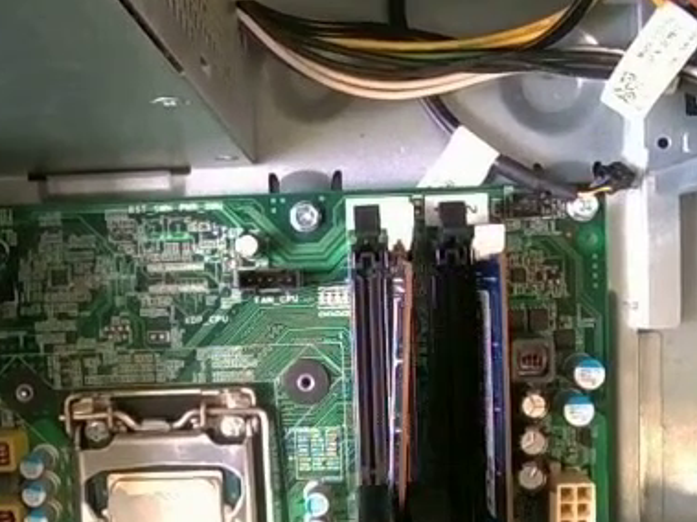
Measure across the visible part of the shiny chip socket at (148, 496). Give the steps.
True size: about 5.0 cm
Edges: (82, 504), (270, 482)
Apparent size = sqrt((270 - 82)^2 + (504 - 482)^2) = 189 px
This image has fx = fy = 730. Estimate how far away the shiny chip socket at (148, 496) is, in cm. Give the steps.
Distance = focal length * true size / apparent size = 730 * 5.0 / 189 = 19.3 cm
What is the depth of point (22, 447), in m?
0.191
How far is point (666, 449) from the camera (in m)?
0.211
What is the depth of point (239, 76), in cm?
17.2
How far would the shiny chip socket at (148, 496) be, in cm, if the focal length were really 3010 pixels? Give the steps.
Distance = focal length * true size / apparent size = 3010 * 5.0 / 189 = 79.6 cm
